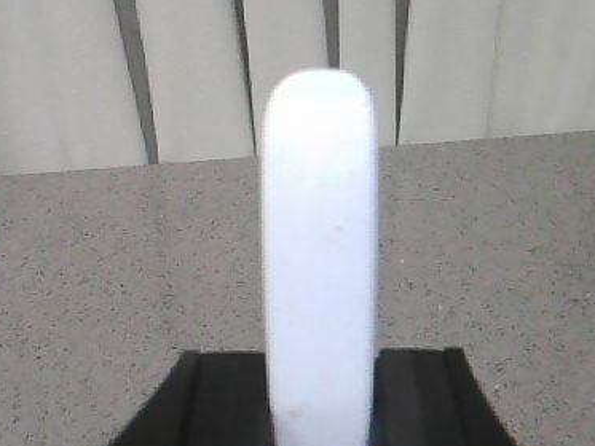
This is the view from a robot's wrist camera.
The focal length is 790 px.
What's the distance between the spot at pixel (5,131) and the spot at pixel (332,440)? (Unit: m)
0.721
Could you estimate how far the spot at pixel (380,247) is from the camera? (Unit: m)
0.649
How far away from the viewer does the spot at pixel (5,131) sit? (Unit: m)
0.754
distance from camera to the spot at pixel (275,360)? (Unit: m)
0.096
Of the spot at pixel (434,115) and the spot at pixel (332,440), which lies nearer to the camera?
spot at pixel (332,440)
